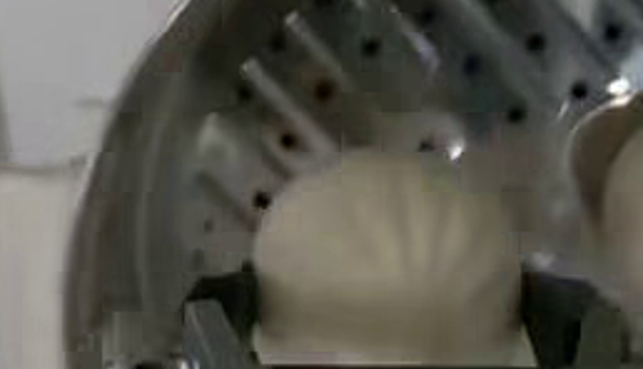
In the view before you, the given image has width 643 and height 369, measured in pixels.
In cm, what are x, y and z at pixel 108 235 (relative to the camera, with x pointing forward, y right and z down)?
(27.6, -7.0, 1.6)

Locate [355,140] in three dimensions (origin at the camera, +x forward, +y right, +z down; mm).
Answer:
(303, 13, -17)

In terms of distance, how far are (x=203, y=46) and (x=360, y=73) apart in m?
0.057

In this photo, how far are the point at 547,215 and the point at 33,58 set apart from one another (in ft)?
0.935

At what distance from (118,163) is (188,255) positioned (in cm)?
7.6

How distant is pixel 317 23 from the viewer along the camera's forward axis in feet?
0.939

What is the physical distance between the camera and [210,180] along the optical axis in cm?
31.0

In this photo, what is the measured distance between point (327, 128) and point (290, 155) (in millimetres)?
18

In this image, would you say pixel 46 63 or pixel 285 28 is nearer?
pixel 285 28

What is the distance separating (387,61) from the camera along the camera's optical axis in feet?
0.957

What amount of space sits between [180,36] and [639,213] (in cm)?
16.7

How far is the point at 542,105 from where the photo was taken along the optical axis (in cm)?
29.7

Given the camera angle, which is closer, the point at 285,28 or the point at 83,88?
the point at 285,28

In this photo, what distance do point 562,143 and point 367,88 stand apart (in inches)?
2.98

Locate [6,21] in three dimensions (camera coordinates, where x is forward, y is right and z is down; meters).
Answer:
(0.434, -0.168, -0.087)

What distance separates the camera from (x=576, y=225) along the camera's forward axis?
310mm

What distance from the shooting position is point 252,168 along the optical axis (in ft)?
1.013

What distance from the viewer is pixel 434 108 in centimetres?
29.8

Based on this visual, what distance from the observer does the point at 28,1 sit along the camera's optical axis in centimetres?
43.0

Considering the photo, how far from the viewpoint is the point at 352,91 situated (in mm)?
296
